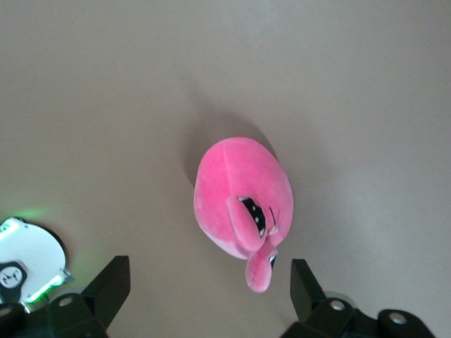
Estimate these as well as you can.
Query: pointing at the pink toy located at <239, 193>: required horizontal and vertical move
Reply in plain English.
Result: Aligning the claw with the pink toy located at <239, 193> in the gripper frame takes 25 millimeters right and 20 millimeters up.
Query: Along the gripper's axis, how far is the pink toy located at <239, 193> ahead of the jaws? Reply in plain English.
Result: Moving straight along its axis, the tool tip reaches the level of the pink toy located at <239, 193> after 175 millimeters.
